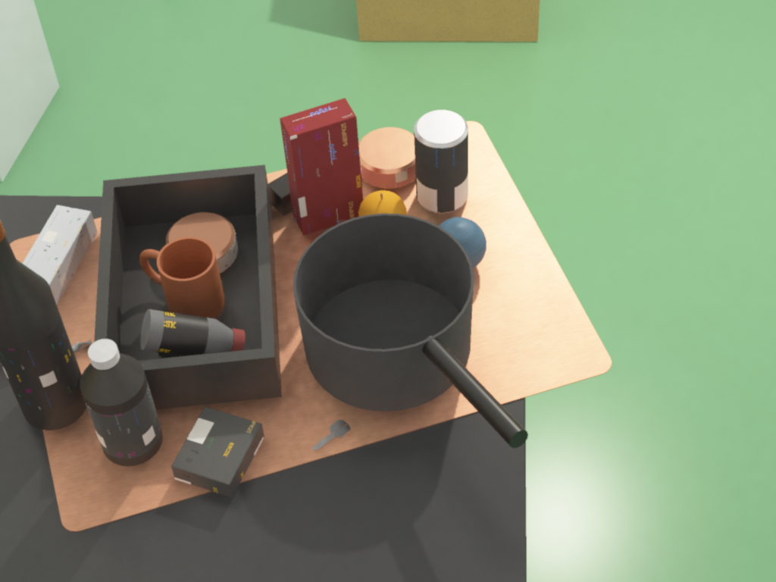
The camera's distance to the can near 441,161 comes out to 166 centimeters.
The estimated depth of the key near 336,432 from the camera is 153 centimeters.
The box near 323,165 is at a depth of 165 centimeters.
Looking through the camera, the pot near 392,307 is about 164 centimeters away.
Checking the spot at pixel 387,342 against the spot at pixel 137,173, the one with less depth is the spot at pixel 387,342.
The depth of the spot at pixel 269,70 minus the depth of the spot at pixel 164,332 comes out to 162 centimeters.
The camera sees the spot at pixel 592,157 at a depth of 291 centimeters.
The can near 441,161 and the pot near 392,307 are 19 centimeters apart.
